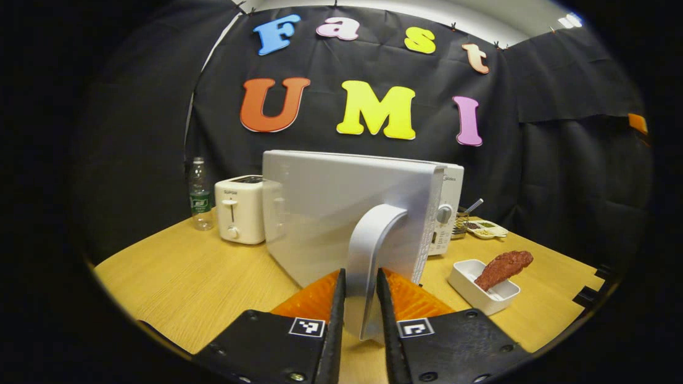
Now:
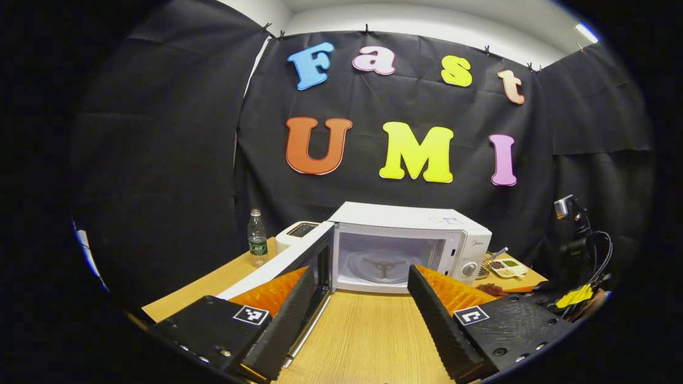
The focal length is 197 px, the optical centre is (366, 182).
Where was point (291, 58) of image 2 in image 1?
[257, 29]
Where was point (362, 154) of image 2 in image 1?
[319, 110]
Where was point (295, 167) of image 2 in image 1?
[248, 126]
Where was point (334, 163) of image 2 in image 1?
[288, 119]
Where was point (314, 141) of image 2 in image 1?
[270, 100]
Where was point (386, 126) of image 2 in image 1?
[345, 84]
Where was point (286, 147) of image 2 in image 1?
[241, 107]
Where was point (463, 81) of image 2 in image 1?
[427, 48]
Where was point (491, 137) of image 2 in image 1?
[455, 98]
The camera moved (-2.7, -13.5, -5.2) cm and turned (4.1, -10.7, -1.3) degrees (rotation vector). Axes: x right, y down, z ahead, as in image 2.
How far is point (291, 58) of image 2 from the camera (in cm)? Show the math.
Match in image 1: (257, 29)
Lens distortion: too large to triangulate
Depth by eye ≈ 78.6 cm
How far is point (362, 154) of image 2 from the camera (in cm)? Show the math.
Match in image 1: (319, 110)
Lens distortion: too large to triangulate
Depth by eye ≈ 80.9 cm
